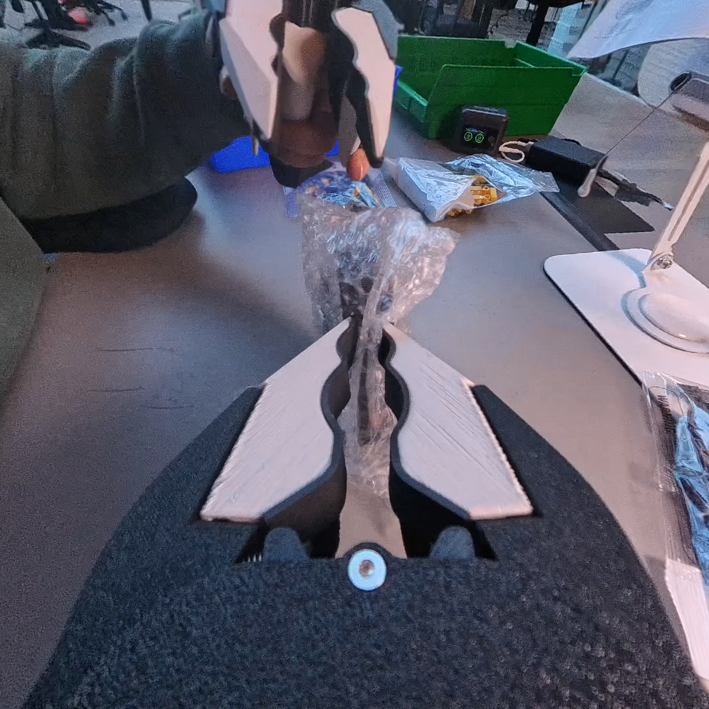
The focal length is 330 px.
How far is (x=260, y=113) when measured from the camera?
0.461ft

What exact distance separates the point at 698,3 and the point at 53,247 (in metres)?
0.520

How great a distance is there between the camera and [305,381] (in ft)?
0.325

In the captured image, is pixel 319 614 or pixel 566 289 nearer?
pixel 319 614

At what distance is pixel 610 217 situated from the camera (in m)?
0.438

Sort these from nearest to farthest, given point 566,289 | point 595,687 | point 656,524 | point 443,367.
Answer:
point 595,687 → point 443,367 → point 656,524 → point 566,289

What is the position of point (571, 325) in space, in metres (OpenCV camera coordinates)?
(0.206, -0.027, 0.304)

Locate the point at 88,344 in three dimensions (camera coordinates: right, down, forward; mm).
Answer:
(-205, -8, 269)

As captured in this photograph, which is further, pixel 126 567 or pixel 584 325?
pixel 584 325

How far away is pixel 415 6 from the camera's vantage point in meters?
1.994

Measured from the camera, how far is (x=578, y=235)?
40.5 cm

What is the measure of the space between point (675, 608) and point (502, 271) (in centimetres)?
29.1

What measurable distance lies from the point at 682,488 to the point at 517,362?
0.422ft

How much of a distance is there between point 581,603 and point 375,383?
9.9 centimetres

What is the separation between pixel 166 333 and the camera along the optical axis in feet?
0.916

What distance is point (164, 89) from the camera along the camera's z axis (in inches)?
11.12

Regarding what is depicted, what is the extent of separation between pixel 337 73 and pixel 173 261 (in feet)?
0.765

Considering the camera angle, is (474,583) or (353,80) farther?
(353,80)

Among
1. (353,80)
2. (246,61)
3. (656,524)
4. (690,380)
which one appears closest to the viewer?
(246,61)

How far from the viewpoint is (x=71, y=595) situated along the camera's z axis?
0.171 meters

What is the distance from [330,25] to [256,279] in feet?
0.649

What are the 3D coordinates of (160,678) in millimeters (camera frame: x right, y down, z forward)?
(-24, 40, 42)

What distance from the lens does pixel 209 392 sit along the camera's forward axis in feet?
0.809
